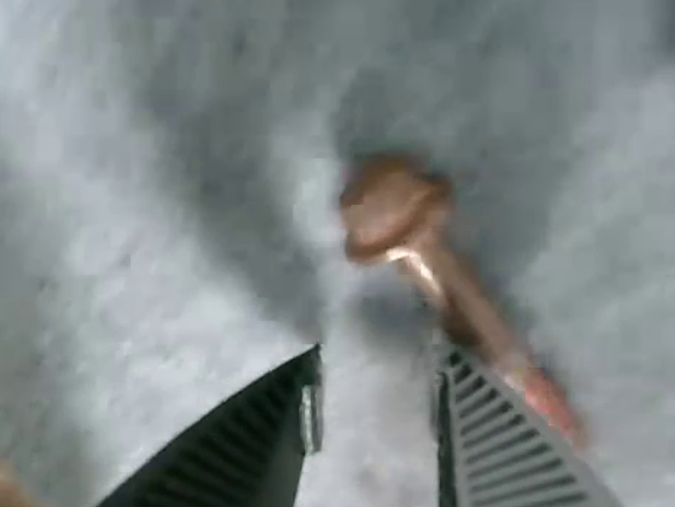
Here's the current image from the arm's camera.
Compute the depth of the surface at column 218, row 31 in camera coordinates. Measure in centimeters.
10 centimeters

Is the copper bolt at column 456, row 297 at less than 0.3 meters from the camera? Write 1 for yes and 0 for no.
1

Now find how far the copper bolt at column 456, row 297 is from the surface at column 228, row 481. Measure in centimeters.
5 centimeters

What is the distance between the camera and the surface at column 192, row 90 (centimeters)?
11 centimeters

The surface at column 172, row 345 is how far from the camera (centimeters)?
13 centimeters

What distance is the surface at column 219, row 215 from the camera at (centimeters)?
12 centimeters

